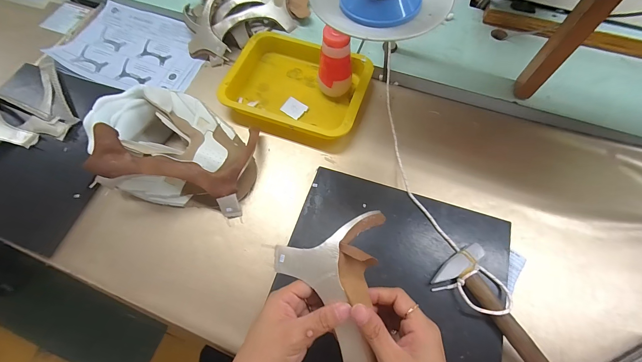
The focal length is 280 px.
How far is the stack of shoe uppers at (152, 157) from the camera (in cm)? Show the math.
Edge pixels: (83, 128), (257, 168)
Actual span ~ 28.6 cm
Span in pixels = sqrt((257 - 83)**2 + (168 - 128)**2) = 179 px
Depth = focal length * actual span / span in pixels = 280 * 28.6 / 179 = 44.7 cm
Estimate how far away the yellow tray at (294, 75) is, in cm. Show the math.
Edge pixels: (232, 65), (361, 105)
Actual span ~ 25.9 cm
Span in pixels = sqrt((361 - 232)**2 + (105 - 65)**2) = 135 px
Depth = focal length * actual span / span in pixels = 280 * 25.9 / 135 = 53.7 cm
